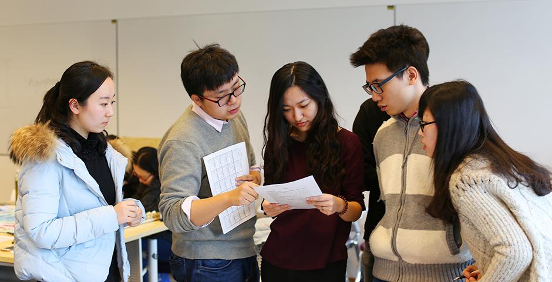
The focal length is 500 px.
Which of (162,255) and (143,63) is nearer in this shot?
(162,255)

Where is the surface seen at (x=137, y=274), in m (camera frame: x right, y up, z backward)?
(-0.84, -0.80, -3.04)

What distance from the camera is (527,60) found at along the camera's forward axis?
3.79 meters

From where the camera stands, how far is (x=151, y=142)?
4793mm

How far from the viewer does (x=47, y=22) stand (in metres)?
5.11

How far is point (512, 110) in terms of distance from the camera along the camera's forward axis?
3.85m

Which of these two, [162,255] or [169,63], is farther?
[169,63]

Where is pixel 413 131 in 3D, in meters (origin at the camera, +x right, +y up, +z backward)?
(0.45, 0.03, -1.64)

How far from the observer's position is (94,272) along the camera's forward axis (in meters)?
1.75

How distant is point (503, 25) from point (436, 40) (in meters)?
0.49

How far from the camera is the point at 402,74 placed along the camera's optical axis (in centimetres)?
168

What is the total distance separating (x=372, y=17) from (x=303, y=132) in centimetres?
259

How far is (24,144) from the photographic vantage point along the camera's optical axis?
1666 millimetres

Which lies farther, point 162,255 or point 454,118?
point 162,255

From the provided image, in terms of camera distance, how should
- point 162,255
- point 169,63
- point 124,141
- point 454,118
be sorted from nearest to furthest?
point 454,118, point 124,141, point 162,255, point 169,63

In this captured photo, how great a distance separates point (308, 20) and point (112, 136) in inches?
88.2

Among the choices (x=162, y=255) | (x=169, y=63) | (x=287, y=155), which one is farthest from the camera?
(x=169, y=63)

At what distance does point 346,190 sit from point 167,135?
0.65 m

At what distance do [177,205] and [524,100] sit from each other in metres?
3.15

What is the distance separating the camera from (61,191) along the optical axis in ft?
5.65

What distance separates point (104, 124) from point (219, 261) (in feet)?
2.13

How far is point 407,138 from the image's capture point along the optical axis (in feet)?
5.41

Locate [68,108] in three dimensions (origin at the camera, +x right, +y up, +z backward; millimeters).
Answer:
(-736, 113, -1784)
